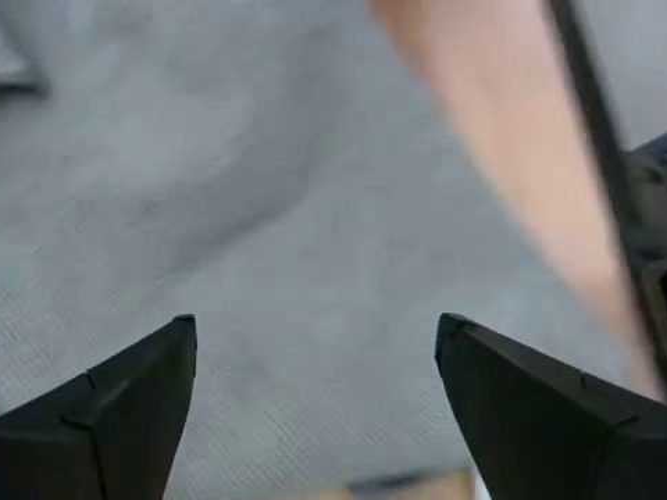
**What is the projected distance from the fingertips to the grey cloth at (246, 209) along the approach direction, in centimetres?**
6.0 cm

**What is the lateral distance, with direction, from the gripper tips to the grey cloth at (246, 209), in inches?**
left by 0.9 in

